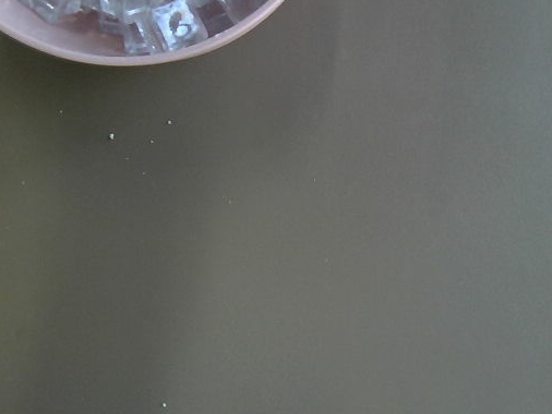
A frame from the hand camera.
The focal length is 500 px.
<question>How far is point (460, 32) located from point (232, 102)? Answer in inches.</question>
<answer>5.6 inches</answer>
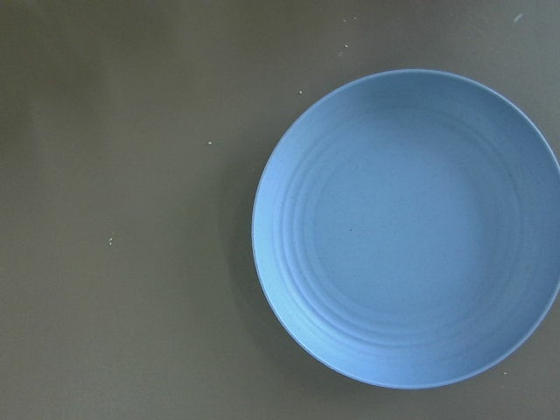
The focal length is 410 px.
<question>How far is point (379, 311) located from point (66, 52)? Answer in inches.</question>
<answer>12.1 inches</answer>
